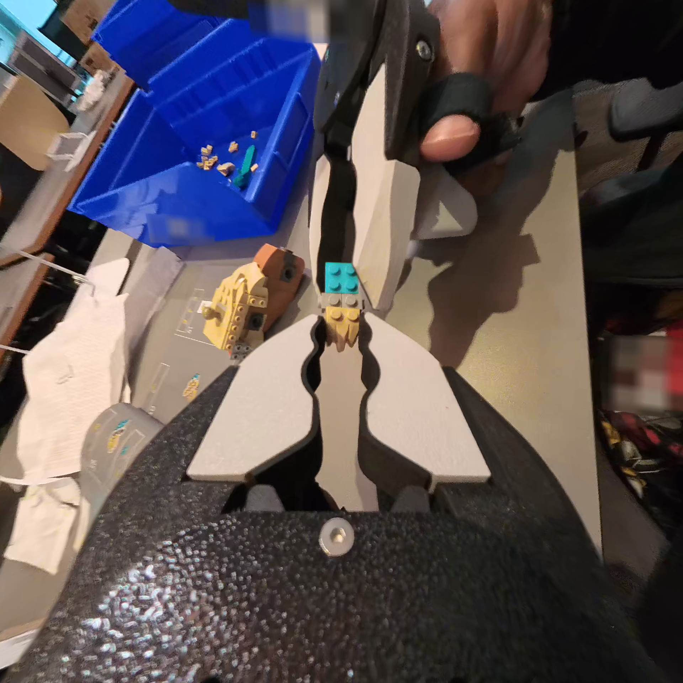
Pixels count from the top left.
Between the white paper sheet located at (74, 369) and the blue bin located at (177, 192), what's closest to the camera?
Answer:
blue bin
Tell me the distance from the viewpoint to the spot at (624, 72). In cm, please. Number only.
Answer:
16.9
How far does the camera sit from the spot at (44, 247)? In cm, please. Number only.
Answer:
139.5
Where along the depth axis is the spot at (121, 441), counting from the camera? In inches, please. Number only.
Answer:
10.0
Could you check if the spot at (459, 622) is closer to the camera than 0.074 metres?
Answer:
yes
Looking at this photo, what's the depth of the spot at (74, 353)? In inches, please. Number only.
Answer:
13.9
